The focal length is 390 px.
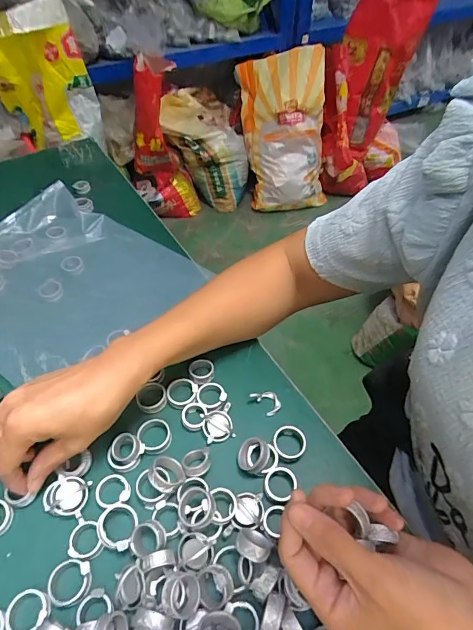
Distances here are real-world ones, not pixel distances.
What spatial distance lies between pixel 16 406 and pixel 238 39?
1932mm

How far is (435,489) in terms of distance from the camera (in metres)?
0.295

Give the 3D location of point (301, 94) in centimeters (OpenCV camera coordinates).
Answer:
(26.4, -89.0, 159.5)

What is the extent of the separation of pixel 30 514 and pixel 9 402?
9.2cm

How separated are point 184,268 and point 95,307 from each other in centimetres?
10.6

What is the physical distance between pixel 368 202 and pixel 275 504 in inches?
9.70

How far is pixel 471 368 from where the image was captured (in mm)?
242

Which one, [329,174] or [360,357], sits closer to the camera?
[360,357]

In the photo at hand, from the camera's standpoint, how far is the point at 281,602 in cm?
24.5

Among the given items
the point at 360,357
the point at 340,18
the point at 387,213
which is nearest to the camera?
the point at 387,213

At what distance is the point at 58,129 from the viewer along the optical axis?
1462 millimetres

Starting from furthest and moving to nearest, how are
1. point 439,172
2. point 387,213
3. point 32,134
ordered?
point 32,134
point 387,213
point 439,172

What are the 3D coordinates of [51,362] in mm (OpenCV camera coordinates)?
(-179, 46, 382)

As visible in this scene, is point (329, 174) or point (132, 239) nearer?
point (132, 239)

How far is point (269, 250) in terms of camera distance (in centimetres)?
39.4

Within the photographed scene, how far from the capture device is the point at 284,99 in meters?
1.567

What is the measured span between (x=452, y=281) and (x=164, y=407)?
0.251 m

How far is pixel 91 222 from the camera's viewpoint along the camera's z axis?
50.1 cm

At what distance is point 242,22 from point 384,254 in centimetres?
179.7

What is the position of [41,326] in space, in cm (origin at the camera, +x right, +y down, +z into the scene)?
(-20.6, 1.2, 41.6)

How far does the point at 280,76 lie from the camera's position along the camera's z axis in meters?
1.531

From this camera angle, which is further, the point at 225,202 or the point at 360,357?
the point at 225,202

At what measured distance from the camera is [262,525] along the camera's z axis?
0.943 ft
